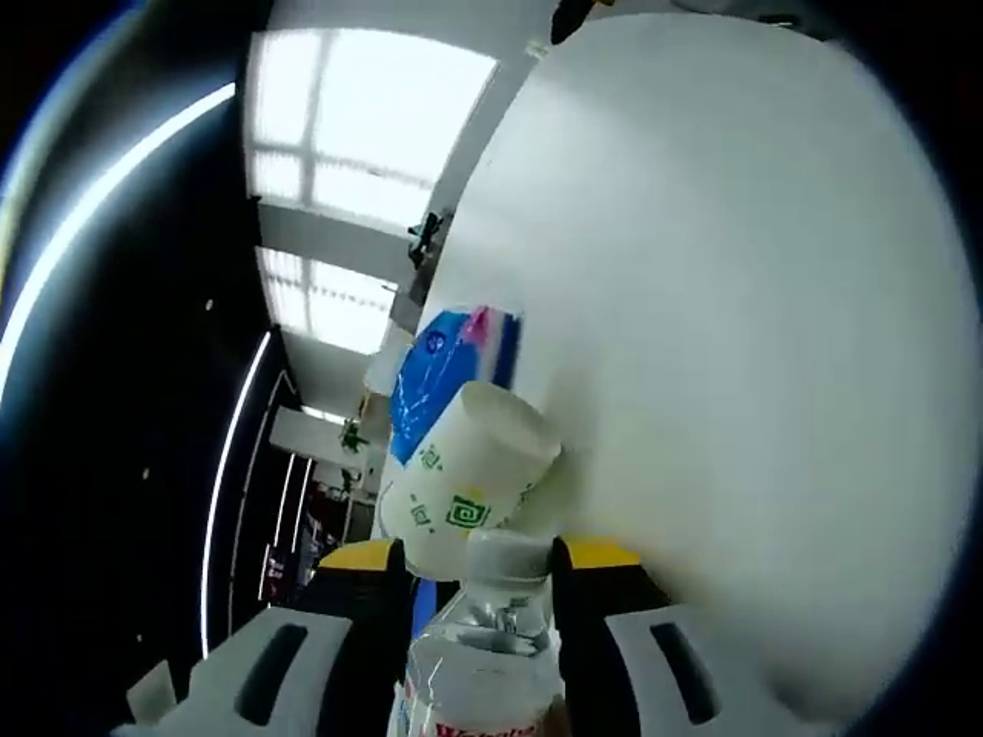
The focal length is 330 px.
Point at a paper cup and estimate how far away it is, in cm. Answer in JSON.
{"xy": [489, 446], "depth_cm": 13.8}
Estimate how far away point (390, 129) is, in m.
1.786
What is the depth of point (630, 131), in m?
0.162
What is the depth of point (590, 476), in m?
0.131
